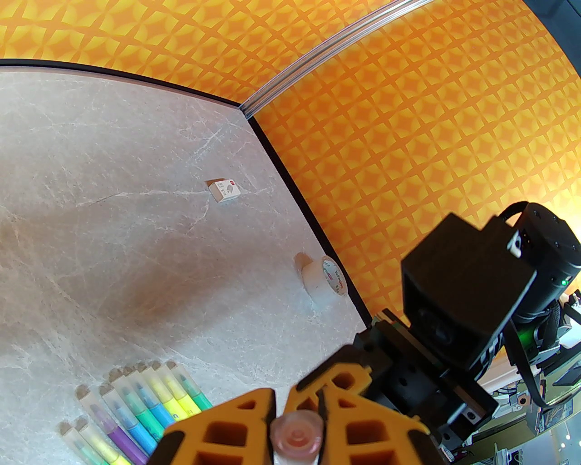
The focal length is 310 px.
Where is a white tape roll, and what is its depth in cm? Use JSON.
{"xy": [323, 278], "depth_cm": 54.5}
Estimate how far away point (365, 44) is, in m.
0.643
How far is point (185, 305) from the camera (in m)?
0.325
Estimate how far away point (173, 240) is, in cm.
35.7
